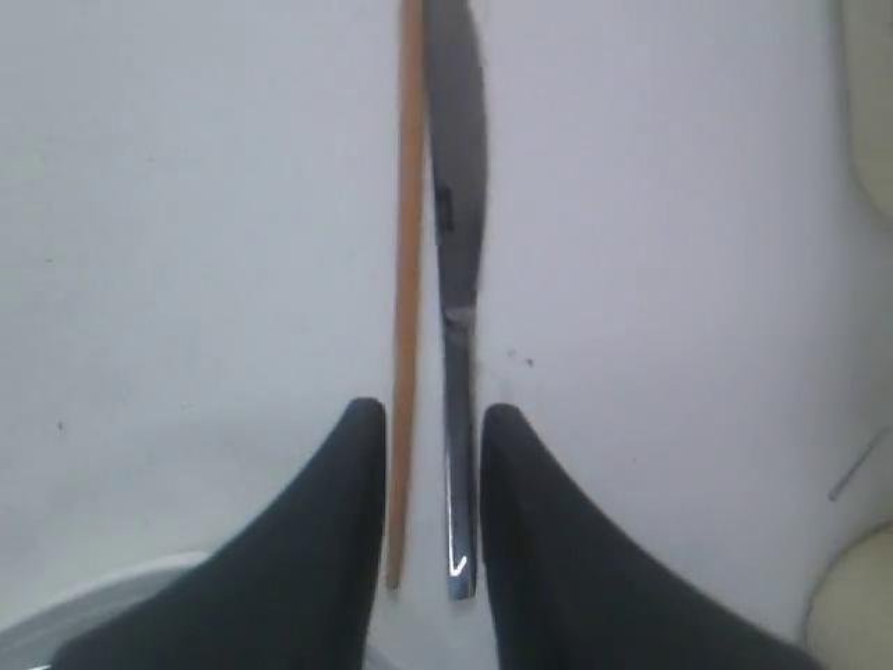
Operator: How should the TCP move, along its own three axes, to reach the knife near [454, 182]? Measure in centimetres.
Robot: right 0.5, up 3.4, forward 10.7
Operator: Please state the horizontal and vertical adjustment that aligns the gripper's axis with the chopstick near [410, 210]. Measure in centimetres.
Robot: left 0.8, up 2.6
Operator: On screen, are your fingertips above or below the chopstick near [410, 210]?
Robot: Below.
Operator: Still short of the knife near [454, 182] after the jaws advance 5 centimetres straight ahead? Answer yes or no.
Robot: Yes.
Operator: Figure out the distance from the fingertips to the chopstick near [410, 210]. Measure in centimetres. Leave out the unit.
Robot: 10.6
